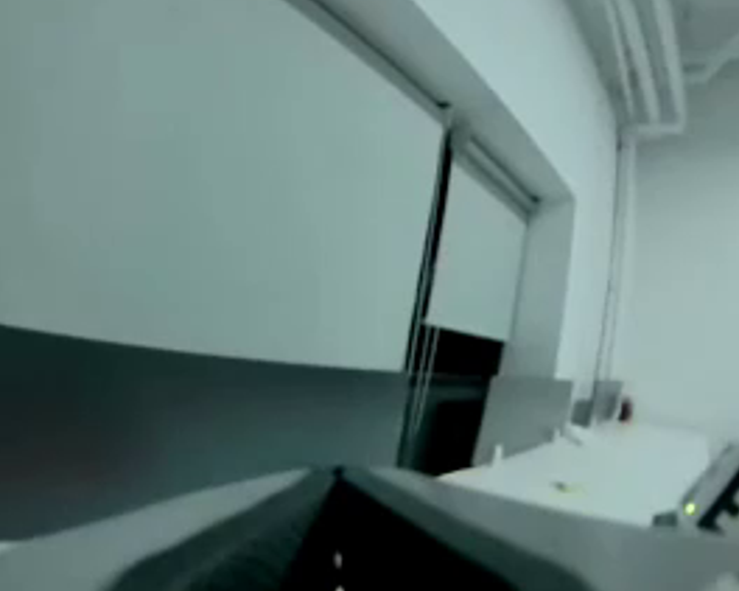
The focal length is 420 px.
Give the depth of the point at (491, 289) relative to the camera.
1. 5.3ft 2. 3.1ft
1. 5.3ft
How far away from the viewer does the point at (146, 214) sit?
1. 2.0ft 2. 6.1ft 3. 3.5ft
1. 2.0ft
What's the z-distance of the point at (659, 105) from the camera?
1. 8.4ft 2. 4.9ft
1. 8.4ft
From the camera, how far is the point at (645, 127)?
1. 8.7ft 2. 5.9ft
1. 8.7ft
